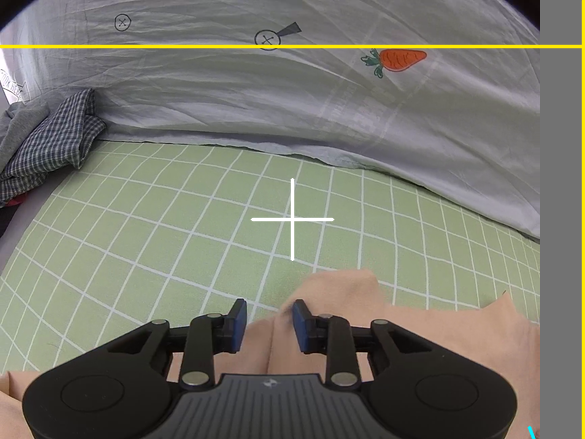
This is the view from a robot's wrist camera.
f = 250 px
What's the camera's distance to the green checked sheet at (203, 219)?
approx. 23.4 cm

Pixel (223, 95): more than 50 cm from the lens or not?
no

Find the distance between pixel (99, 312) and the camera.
approx. 17.5 cm

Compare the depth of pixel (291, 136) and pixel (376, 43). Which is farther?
pixel (291, 136)

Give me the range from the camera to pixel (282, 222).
approx. 23.6 cm

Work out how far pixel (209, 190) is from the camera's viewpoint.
approx. 25.6 cm

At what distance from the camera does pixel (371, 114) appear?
approx. 25.0 cm

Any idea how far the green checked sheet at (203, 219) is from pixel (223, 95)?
approx. 16.3 cm

